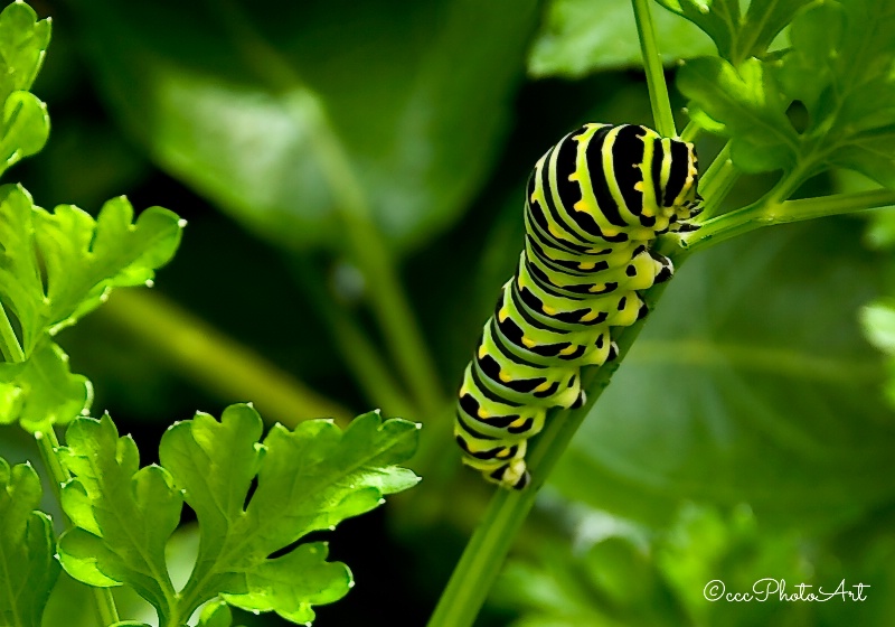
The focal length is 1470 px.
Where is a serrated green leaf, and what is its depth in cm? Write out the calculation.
Position in the image: (118, 514)
Endpoints: (88, 420), (160, 617)
Size in pixels = sqrt((160 - 88)^2 + (617 - 420)^2) = 210 px
True size ≈ 2.0 cm
Depth = focal length * true size / size in pixels = 1470 * 2.0 / 210 = 14.0 cm
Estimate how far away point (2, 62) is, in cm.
14.3
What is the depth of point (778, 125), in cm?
13.5
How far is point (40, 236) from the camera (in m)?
0.146
